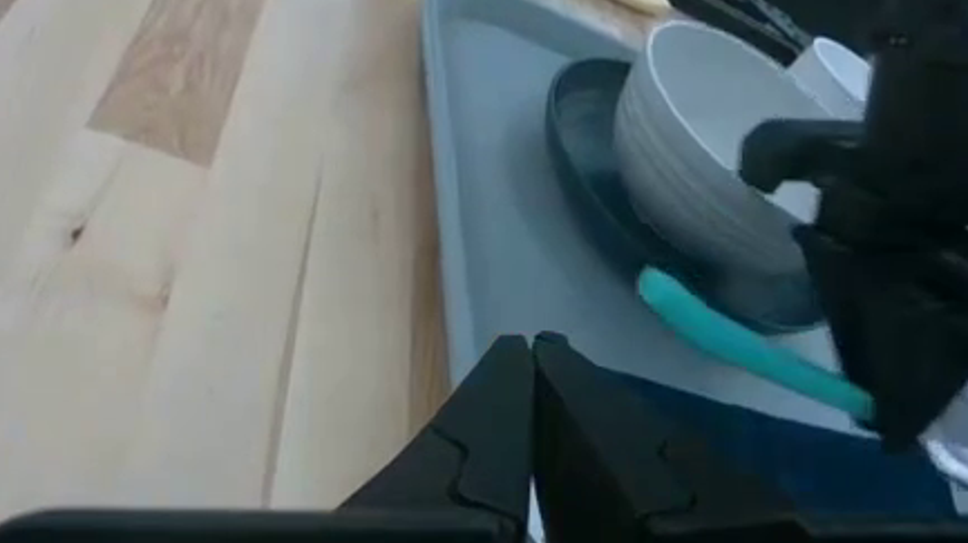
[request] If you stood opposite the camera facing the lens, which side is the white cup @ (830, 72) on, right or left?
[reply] left
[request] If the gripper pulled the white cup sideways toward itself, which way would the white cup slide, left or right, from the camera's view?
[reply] left
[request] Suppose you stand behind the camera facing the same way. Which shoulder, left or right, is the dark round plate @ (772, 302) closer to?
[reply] right
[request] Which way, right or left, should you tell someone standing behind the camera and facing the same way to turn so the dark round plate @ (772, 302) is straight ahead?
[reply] right
